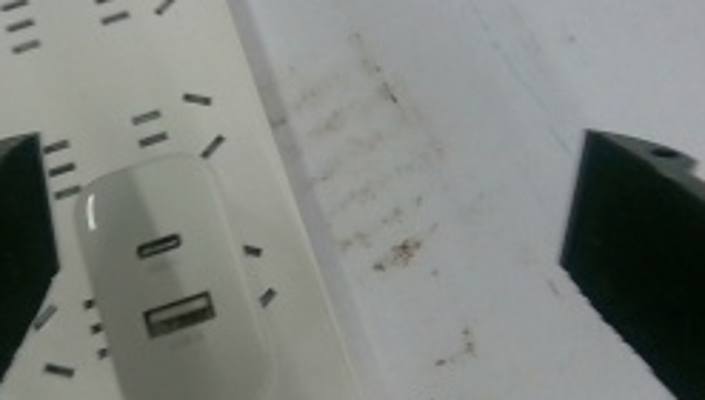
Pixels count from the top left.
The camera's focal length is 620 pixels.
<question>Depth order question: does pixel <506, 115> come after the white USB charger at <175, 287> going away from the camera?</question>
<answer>yes</answer>
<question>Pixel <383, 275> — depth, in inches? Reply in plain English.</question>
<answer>Pixel <383, 275> has a depth from the camera of 7.5 in.</answer>
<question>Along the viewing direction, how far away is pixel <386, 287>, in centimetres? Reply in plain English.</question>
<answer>The z-distance from the camera to pixel <386, 287> is 19.0 cm.</answer>
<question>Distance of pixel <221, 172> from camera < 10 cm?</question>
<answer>no</answer>
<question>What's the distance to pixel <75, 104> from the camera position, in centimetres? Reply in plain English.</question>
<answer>The estimated depth of pixel <75, 104> from the camera is 15.6 cm.</answer>
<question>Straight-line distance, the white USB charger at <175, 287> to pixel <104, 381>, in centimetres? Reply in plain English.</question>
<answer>The distance separating the white USB charger at <175, 287> and pixel <104, 381> is roughly 2.9 cm.</answer>
